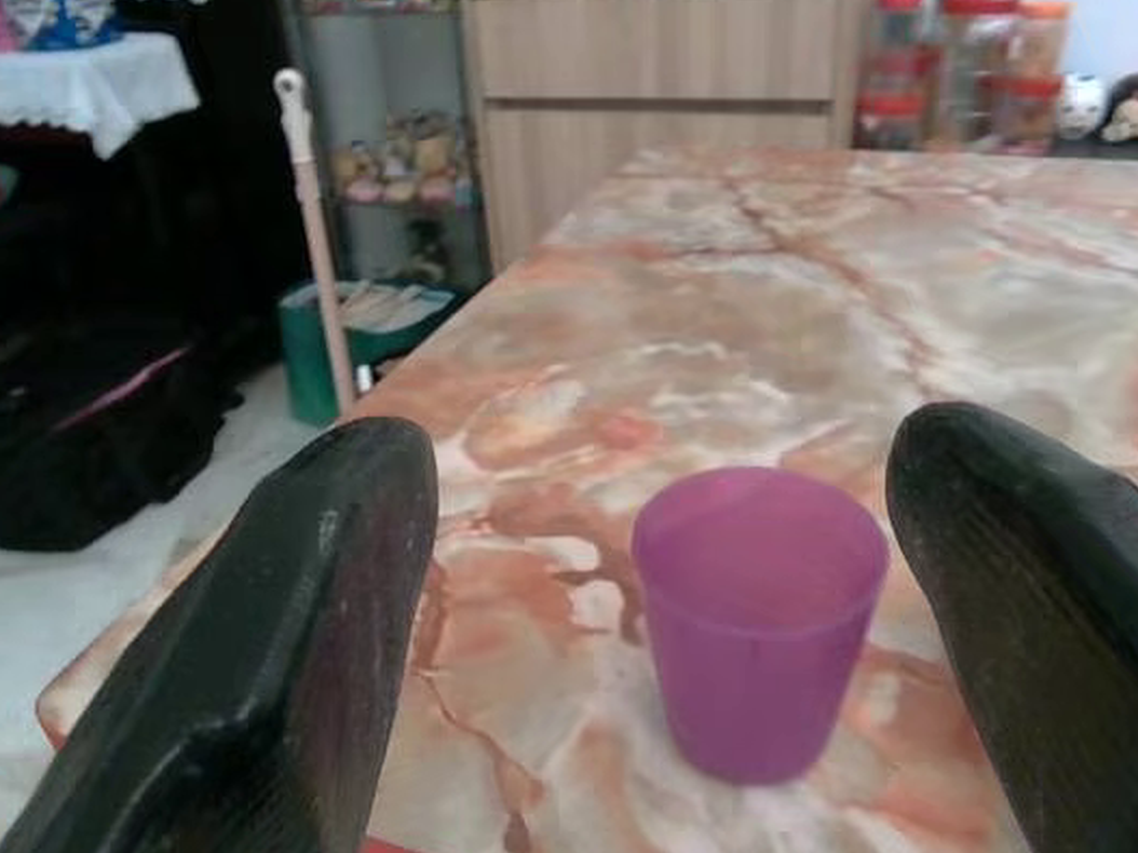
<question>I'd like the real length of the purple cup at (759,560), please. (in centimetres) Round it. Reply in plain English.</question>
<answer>Physically, the purple cup at (759,560) is about 10 centimetres in length.</answer>
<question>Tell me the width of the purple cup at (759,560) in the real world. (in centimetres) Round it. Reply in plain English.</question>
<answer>The estimated width of the purple cup at (759,560) is 6 centimetres.</answer>
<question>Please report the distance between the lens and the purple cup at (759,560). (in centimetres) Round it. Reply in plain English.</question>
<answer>In camera coordinates, the purple cup at (759,560) has a depth of 27 centimetres.</answer>
